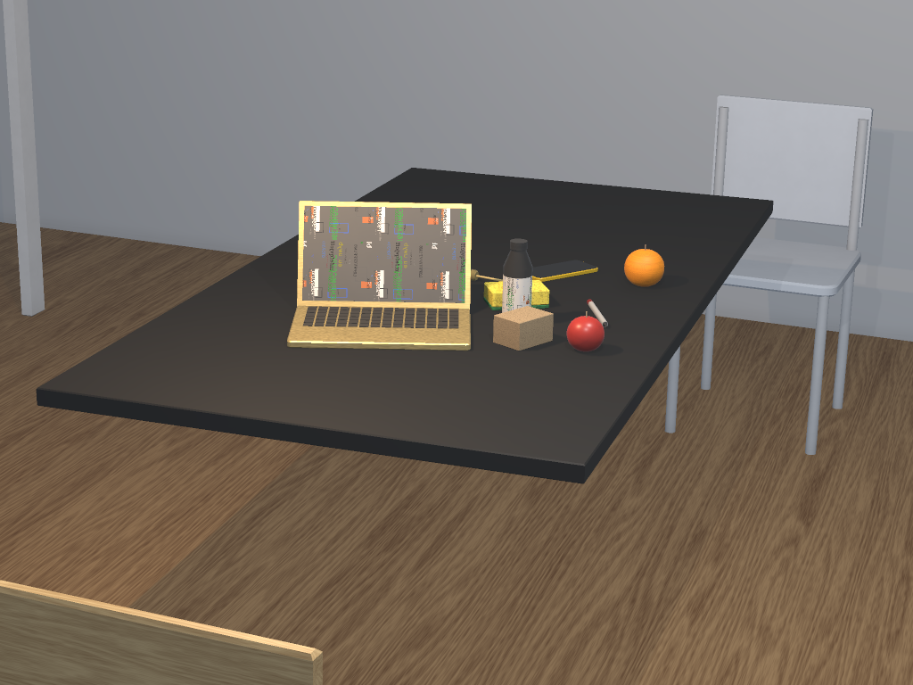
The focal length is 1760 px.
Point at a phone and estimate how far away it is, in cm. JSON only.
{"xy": [562, 270], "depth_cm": 333.8}
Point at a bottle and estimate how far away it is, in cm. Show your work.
Pixel: (517, 277)
Edge pixels: (517, 239), (517, 308)
Apparent size = 308 - 239 = 69 px
Real size ~ 11.8 cm
Distance = focal length * real size / apparent size = 1760 * 11.8 / 69 = 301.0 cm
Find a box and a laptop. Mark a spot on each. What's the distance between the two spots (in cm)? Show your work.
Box: at (522, 327), depth ~ 289.2 cm
Laptop: at (383, 276), depth ~ 308.4 cm
Difference across the image ~ 25.4 cm
Depth difference = 308.4 - 289.2 = 19.2 cm
Straight-line distance = sqrt(difference across the image**2 + depth difference**2) = sqrt(25.4**2 + 19.2**2) = 31.8 cm
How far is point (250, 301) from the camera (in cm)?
313.7
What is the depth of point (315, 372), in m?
2.780
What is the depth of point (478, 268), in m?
3.370
